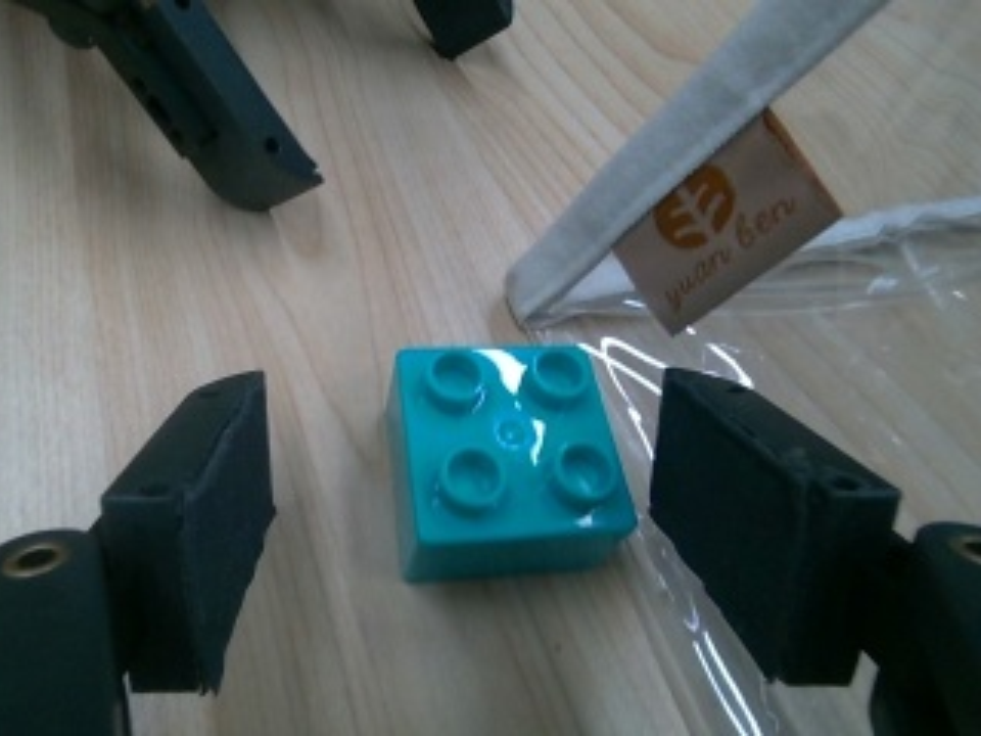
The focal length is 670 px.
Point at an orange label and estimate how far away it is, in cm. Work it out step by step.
Pixel: (721, 216)
Opposite edges: (636, 285), (804, 162)
Apparent size = sqrt((804 - 636)**2 + (285 - 162)**2) = 208 px
True size ~ 3.0 cm
Distance from the camera = focal length * true size / apparent size = 670 * 3.0 / 208 = 9.7 cm
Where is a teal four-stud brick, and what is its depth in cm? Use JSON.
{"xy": [507, 458], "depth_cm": 9.6}
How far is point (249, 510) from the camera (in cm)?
8.0
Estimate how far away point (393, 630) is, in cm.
10.0
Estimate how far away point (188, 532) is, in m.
0.062
